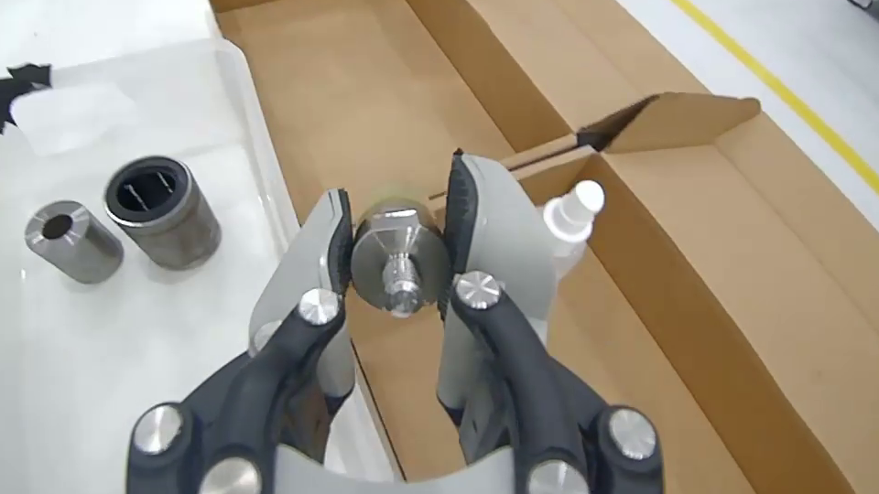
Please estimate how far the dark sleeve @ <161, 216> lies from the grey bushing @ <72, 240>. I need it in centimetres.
6.4 cm.
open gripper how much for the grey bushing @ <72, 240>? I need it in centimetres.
4.0 cm.
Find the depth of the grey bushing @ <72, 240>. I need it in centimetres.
26.2 cm.
